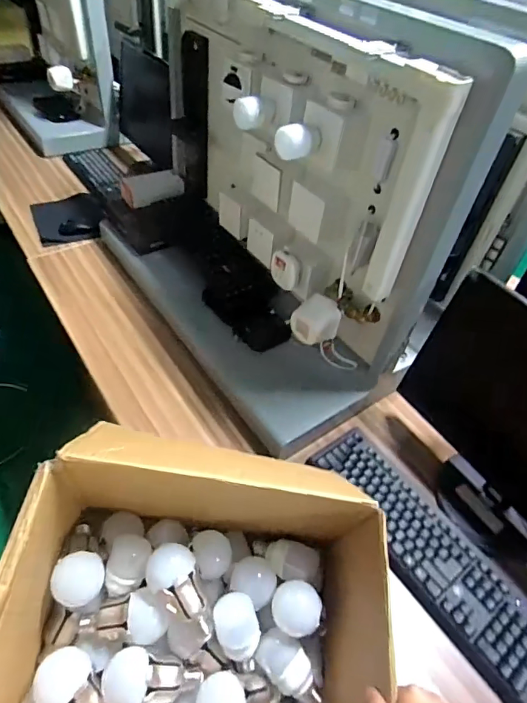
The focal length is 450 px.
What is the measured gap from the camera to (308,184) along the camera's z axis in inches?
34.62

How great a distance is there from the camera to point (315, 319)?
791mm

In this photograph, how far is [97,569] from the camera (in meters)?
0.547

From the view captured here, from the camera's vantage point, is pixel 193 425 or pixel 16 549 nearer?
pixel 16 549

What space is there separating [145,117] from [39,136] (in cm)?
39.7

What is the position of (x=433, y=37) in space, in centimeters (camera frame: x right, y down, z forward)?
(21.9, -40.5, 56.5)

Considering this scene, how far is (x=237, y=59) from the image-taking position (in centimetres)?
81.0

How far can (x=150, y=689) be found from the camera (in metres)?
0.491

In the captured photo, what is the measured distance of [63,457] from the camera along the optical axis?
1.554ft

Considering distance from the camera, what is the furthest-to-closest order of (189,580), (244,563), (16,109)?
(16,109)
(244,563)
(189,580)

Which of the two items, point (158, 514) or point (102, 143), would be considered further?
point (102, 143)

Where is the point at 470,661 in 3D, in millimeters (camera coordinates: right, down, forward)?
(305, 455, 674)

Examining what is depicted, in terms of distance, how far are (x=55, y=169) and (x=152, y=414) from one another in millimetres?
1103

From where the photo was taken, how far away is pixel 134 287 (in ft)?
3.853

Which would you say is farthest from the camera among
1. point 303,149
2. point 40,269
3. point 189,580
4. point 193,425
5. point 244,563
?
point 40,269

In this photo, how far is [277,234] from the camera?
101.2cm

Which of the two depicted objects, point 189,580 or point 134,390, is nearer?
point 189,580

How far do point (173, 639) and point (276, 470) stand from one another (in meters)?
0.234

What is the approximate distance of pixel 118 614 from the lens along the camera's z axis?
531mm

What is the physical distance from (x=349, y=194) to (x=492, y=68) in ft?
1.090

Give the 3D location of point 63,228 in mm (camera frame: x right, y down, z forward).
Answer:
(-605, -373, 1341)

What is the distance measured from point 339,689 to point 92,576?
0.324m

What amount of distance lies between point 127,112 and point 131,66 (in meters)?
0.157
